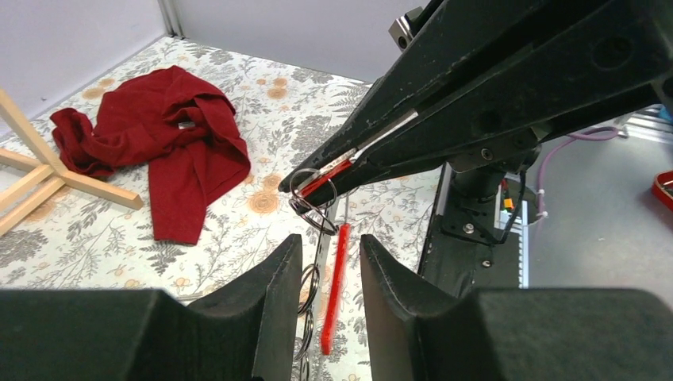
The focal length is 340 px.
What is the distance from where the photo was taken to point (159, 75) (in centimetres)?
63.5

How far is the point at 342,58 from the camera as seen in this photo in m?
0.774

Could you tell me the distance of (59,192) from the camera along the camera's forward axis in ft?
1.631

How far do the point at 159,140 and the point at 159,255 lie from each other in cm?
19.7

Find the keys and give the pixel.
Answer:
[336, 290]

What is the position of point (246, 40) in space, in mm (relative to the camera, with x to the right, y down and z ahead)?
(-223, -374, 824)

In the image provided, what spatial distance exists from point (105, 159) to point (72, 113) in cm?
7.9

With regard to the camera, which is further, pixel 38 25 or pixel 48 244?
pixel 38 25

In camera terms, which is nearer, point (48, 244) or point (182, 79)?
point (48, 244)

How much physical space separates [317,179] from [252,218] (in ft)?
1.234

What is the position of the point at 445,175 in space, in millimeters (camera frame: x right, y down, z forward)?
(173, -30, 549)

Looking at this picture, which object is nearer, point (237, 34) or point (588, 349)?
point (588, 349)

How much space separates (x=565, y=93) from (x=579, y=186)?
1.852 feet

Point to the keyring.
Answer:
[324, 178]

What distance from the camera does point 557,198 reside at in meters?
0.527

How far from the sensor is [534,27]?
94 mm

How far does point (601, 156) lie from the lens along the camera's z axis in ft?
1.955

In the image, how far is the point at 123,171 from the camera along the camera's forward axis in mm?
530

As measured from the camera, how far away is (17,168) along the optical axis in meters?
0.522
